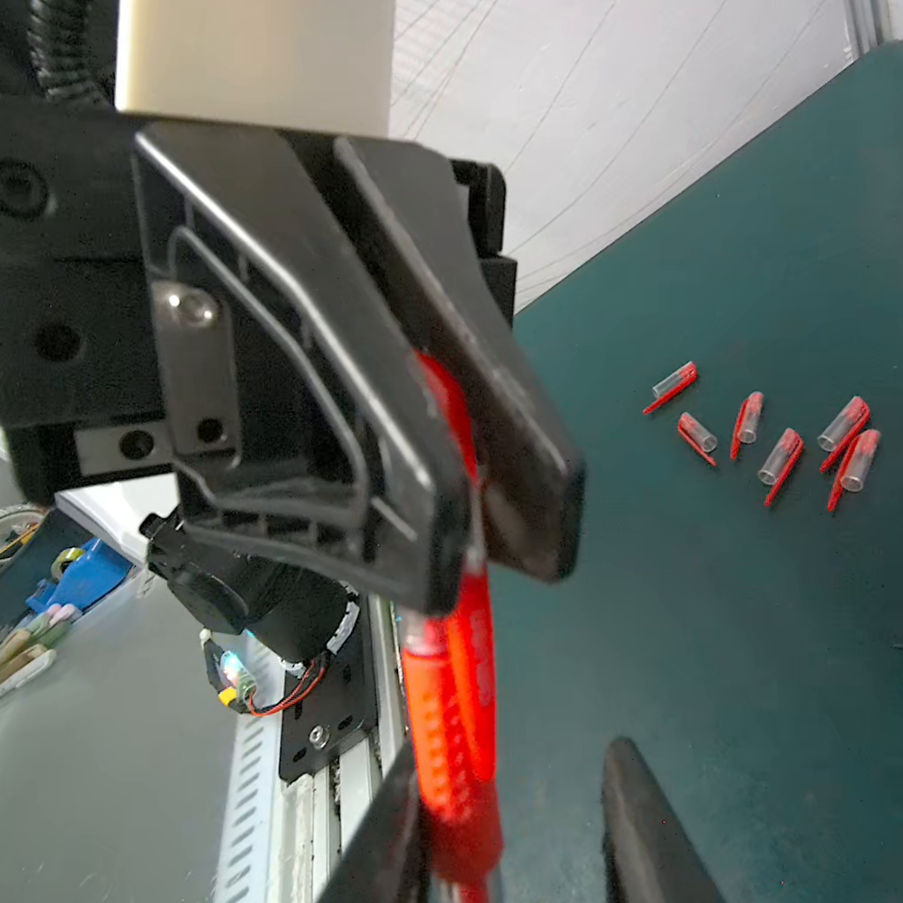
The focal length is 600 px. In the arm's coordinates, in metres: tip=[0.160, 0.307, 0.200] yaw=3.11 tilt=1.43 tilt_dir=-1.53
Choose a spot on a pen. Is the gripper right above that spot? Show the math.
Pen: at (440, 748)
Spot straight below the gripper: (512, 778)
Gap right in the picture ≈ 0.002 m
Gap up in the picture ≈ -0.008 m (measured in the arm's xy plane; from this camera angle, the point appears above the landing spot)
Picture right, in the arm's axes = (cos(yaw), sin(yaw)) = (cos(3.11), sin(3.11)) = (-1.000, 0.032)
Picture up, in the arm's axes = (-sin(yaw), cos(yaw)) = (-0.032, -1.000)
Move = gap right × picture right + gap up × picture up = 0.002 × (-1.000, 0.032) + (-0.008) × (-0.032, -1.000) = (-0.002, 0.008) m
New position = tip + move = (0.160, 0.307) + (-0.002, 0.008) = (0.158, 0.315) m
Distance to move = √((-0.002)² + 0.008²) = 0.008 m
Lined up (within 0.02 m)? 0.008 < 0.02, so yes
